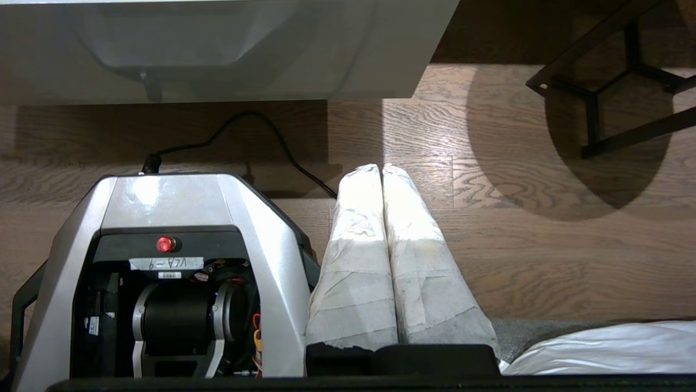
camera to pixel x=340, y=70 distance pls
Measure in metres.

0.423

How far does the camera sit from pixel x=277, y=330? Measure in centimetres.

57.5

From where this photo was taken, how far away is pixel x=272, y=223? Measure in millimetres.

600

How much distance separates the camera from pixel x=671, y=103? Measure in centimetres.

86.4

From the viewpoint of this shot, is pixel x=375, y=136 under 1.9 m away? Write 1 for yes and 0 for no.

1

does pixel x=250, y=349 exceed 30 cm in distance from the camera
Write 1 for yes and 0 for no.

1

